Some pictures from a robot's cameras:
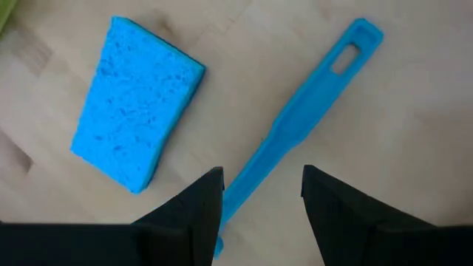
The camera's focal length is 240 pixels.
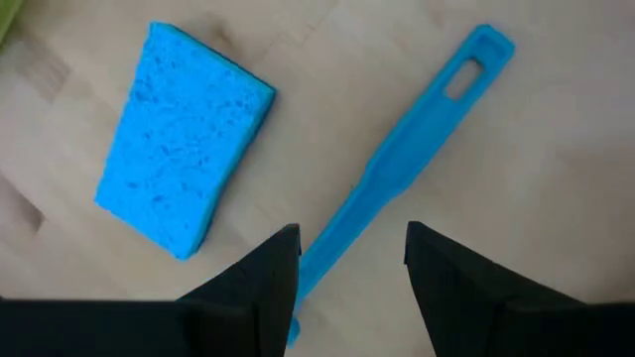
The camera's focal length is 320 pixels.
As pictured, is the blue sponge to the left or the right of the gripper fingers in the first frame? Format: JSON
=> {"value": "left"}
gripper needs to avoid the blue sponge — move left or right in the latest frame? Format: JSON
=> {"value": "right"}
